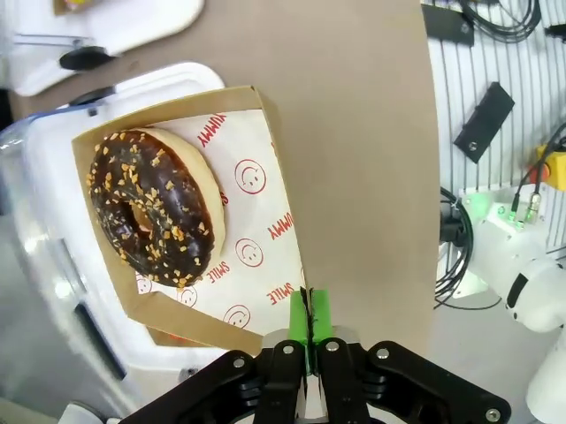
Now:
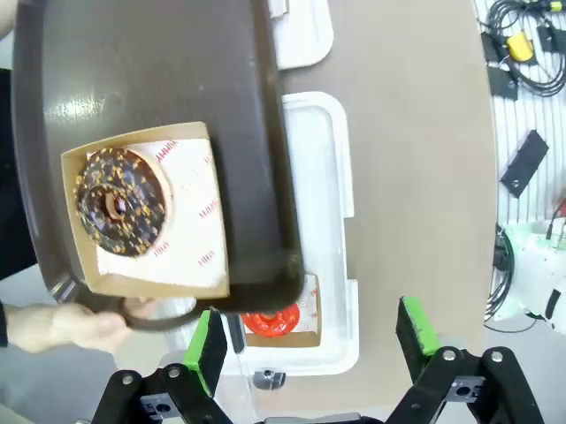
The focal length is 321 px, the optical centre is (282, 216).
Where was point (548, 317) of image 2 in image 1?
[511, 305]
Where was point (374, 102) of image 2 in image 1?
[267, 63]
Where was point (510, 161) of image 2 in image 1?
[466, 119]
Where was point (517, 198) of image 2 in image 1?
[476, 162]
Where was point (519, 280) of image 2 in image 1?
[479, 257]
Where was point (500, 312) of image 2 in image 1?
[460, 289]
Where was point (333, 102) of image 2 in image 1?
[210, 73]
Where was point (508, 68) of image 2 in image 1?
[461, 9]
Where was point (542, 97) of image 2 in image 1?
[506, 43]
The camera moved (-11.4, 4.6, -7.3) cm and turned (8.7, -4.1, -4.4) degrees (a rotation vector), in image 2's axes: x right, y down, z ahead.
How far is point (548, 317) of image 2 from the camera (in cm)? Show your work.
Match in image 1: (511, 305)
Lens distortion: too large to triangulate
Depth ≈ 42.3 cm
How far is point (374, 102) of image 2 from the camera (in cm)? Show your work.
Match in image 1: (267, 63)
Lens distortion: too large to triangulate
Depth ≈ 43.1 cm
